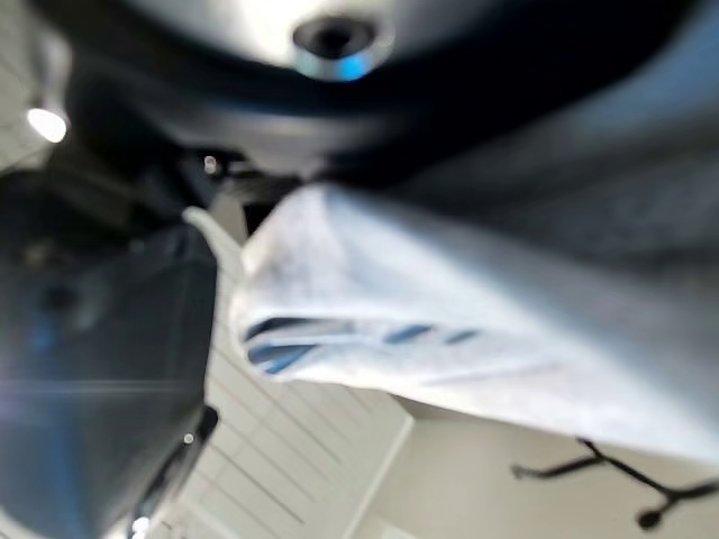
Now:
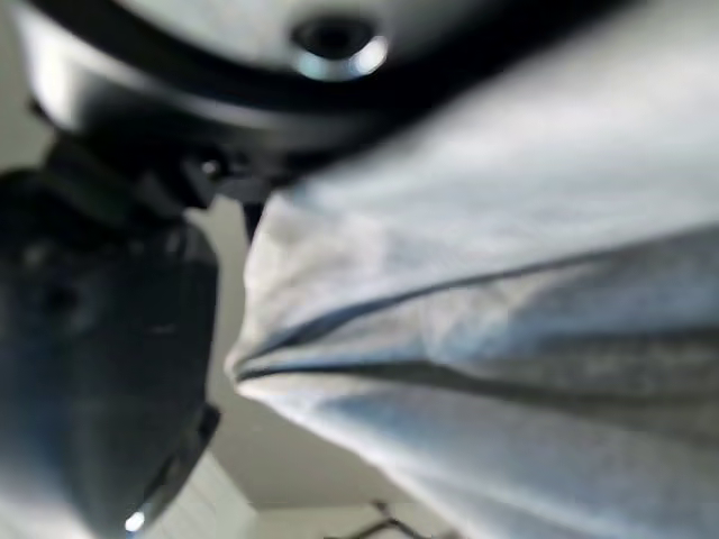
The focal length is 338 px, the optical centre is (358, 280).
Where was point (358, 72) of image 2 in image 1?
moved
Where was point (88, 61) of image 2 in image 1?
moved
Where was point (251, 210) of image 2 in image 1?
on the gripper
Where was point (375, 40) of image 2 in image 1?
moved
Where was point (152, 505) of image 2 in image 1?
on the gripper
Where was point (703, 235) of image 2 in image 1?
out of view
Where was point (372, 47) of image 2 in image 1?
moved
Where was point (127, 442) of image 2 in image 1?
on the gripper
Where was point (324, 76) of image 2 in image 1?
moved
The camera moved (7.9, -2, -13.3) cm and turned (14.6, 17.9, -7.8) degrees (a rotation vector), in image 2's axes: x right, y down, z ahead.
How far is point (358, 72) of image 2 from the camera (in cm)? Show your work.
Match in image 1: it moved, so can't triangulate
Depth: about 5.3 cm
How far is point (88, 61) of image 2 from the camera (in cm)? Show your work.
Match in image 1: it moved, so can't triangulate
Depth: about 4.8 cm
